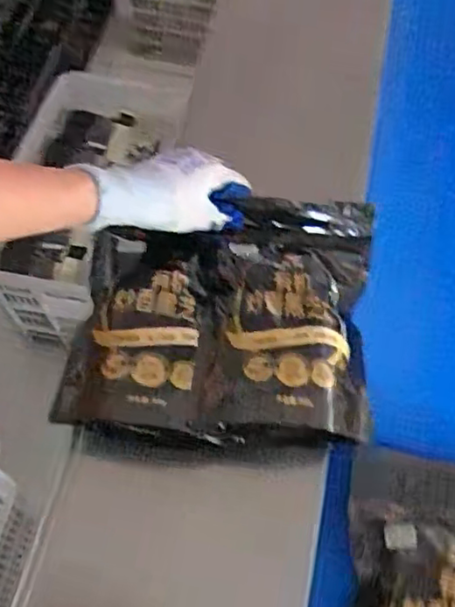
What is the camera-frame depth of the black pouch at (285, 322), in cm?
57.5
